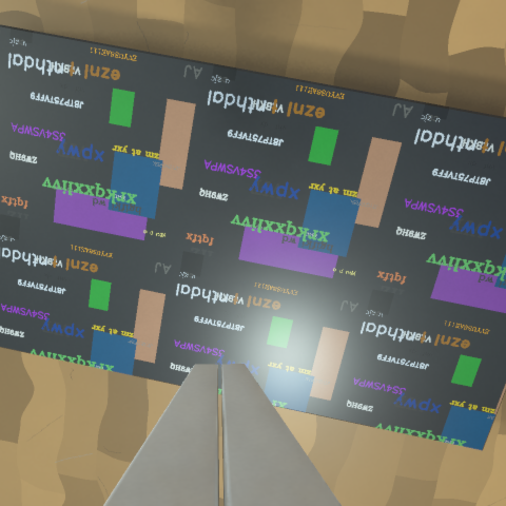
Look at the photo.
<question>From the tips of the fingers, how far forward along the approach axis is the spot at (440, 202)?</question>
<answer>It's 9.2 cm.</answer>
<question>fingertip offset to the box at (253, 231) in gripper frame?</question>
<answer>1.4 cm right, 1.8 cm up and 10.0 cm forward from the fingertips.</answer>
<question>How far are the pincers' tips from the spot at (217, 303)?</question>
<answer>The spot at (217, 303) is 10.4 cm away.</answer>
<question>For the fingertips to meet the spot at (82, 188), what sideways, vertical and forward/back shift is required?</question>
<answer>About 5.4 cm left, 3.5 cm up and 10.6 cm forward.</answer>
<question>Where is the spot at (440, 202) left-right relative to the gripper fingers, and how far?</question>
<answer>It's 8.2 cm right.</answer>
